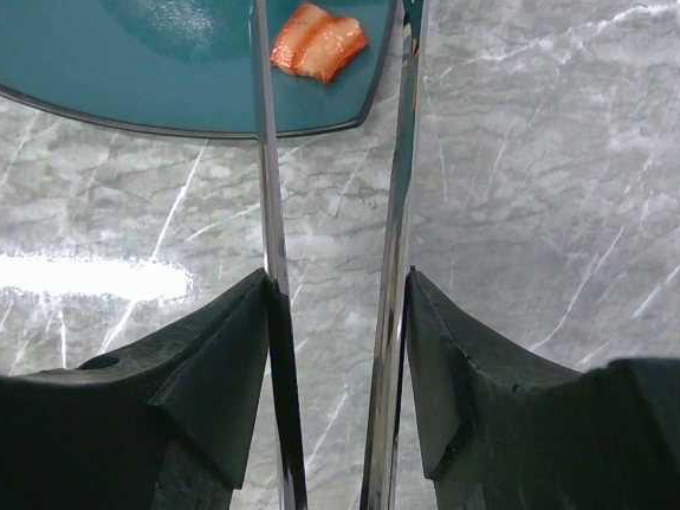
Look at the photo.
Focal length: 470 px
Query: If the end effector travels 50 millimeters straight along where it's pointed, does it stop short of the teal plate at (123, 36)?
Result: Yes
Query: does the gripper need to shift right to line up with the teal plate at (123, 36)
Result: No
